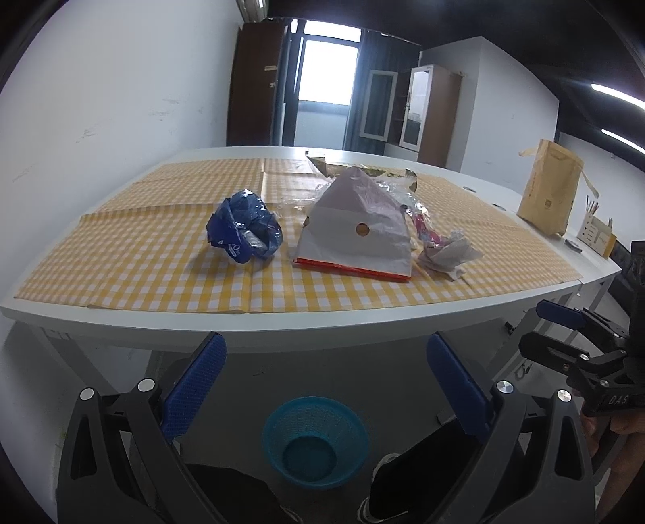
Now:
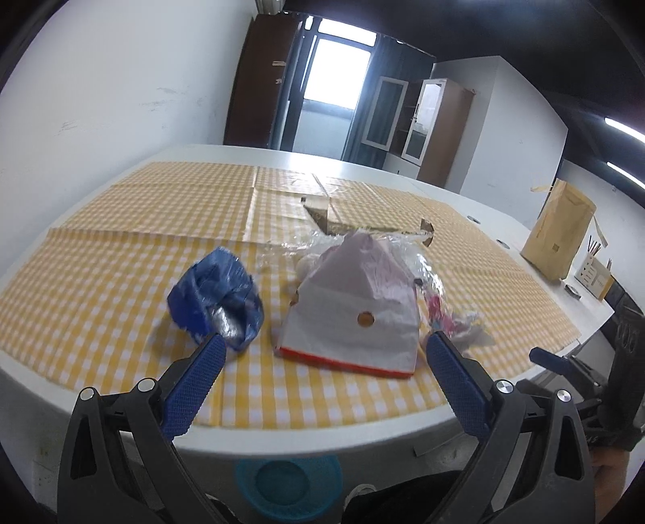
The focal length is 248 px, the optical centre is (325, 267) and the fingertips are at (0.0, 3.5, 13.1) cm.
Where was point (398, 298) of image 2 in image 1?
[388, 214]
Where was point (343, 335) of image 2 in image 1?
[347, 246]
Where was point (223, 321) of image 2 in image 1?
[251, 237]
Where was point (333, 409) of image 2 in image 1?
[343, 298]
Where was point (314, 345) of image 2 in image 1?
[324, 254]
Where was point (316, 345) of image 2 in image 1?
[325, 254]
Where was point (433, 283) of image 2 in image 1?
[416, 205]
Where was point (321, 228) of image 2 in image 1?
[321, 171]
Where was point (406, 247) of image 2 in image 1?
[394, 188]
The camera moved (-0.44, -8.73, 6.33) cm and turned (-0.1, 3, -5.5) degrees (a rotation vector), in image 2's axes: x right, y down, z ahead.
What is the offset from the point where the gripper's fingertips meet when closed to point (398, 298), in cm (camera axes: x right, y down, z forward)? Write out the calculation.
Same point in image 1: (388, 214)
Lens distortion: small
With the camera's turn undone = (388, 214) rotated by (0.1, -3, 5.5) degrees = (379, 220)
Shift in y = 220 - 298 = -78 px
Pixels from centre = 220 - 267 = -47 px
Depth = (focal length * move down - pixels from centre * move ahead) / shift = (248 * (-8.73) - (-47) * 6.33) / (-78) = (-2165.04 - (-297.51)) / (-78) = -1867.53 / (-78) = 23.9 cm
Right of the camera ≈ 7.3 cm
Down from the camera ≈ 3.1 cm
From the fingertips = (right, down, depth) - fingertips = (7.3, 3.1, 23.9) - (0.0, 3.5, 13.1) = (7.3, -0.4, 10.8) cm
Would closing now pinch that exact spot? no
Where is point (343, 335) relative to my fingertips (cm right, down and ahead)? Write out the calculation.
Same point in image 1: (347, 246)
Lens distortion: small
With the camera's turn undone = (347, 246) rotated by (0.1, -3, 5.5) degrees = (336, 247)
Shift in y = 247 - 335 = -88 px
Pixels from centre = 247 - 267 = -20 px
Depth = (focal length * move down - pixels from centre * move ahead) / shift = (248 * (-8.73) - (-20) * 6.33) / (-88) = (-2165.04 - (-126.6)) / (-88) = -2038.44 / (-88) = 23.2 cm
Right of the camera ≈ 1.7 cm
Down from the camera ≈ 6.6 cm
From the fingertips = (right, down, depth) - fingertips = (1.7, 6.6, 23.2) - (0.0, 3.5, 13.1) = (1.7, 3.1, 10.1) cm
Would closing now pinch that exact spot? no
